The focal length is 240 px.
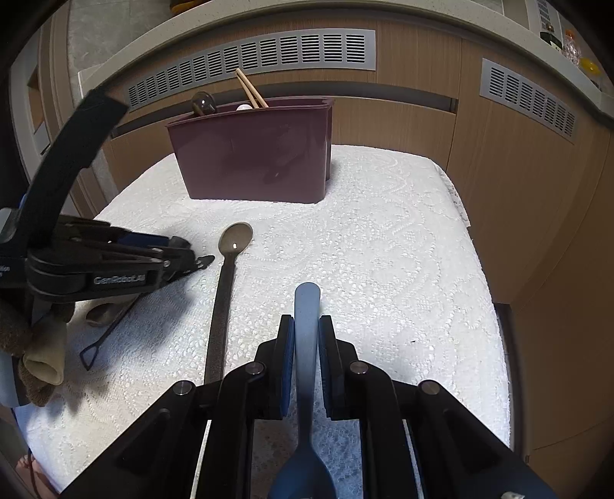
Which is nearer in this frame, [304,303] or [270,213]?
[304,303]

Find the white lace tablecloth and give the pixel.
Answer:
[384,250]

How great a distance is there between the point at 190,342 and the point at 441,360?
0.163 metres

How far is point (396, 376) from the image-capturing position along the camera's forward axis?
0.118 m

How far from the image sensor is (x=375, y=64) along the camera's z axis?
10.76 inches

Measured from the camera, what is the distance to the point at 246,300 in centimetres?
16.3

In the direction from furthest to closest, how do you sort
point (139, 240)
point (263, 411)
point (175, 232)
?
point (175, 232), point (139, 240), point (263, 411)

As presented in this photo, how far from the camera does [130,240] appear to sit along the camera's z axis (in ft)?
0.497

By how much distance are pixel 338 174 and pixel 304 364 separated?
0.254 meters

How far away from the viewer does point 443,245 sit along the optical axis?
0.192m

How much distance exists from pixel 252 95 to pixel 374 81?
213 millimetres

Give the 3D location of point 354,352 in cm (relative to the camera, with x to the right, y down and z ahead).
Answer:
(1.9, 3.6, 8.7)

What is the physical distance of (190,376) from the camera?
12.1cm

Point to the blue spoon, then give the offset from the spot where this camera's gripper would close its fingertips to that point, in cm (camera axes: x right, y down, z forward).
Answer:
(307, 326), offset (0.0, -0.3, -1.1)

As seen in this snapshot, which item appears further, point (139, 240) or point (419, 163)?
point (419, 163)

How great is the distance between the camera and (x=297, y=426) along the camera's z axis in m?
0.100

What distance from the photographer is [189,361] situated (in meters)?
0.128

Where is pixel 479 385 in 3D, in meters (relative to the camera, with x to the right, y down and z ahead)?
(0.110, 0.079, 0.102)

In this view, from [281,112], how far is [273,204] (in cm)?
10.0
